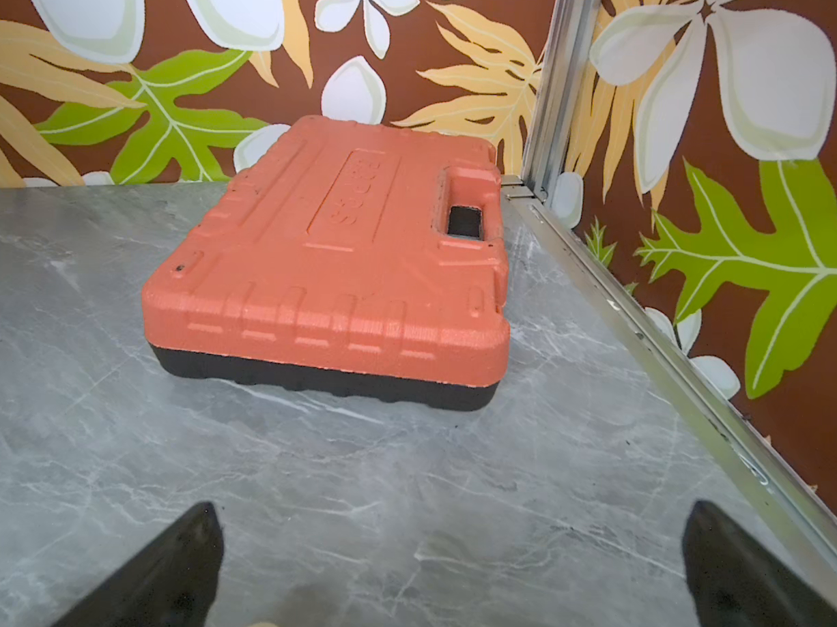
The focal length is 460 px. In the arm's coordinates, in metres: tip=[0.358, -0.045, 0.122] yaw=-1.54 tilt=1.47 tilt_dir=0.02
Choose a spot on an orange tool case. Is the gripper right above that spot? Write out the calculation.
Orange tool case: at (333, 283)
Spot straight below the gripper: below the image
Offset right in the image ≈ -0.057 m
Offset up in the image ≈ 0.150 m
Image right, in the arm's axes = (cos(yaw), sin(yaw)) = (cos(-1.54), sin(-1.54)) = (0.031, -1.000)
Image up, in the arm's axes = (-sin(yaw), cos(yaw)) = (1.000, 0.031)
Move = offset right × image right + offset up × image up = -0.057 × (0.031, -1.000) + 0.150 × (1.000, 0.031) = (0.148, 0.062) m
Target = tip + move = (0.358, -0.045) + (0.148, 0.062) = (0.506, 0.017) m
Length of the move = √(0.148² + 0.062²) = 0.160 m
Lined up (within 0.02 m)? 0.160 ≥ 0.02, so no
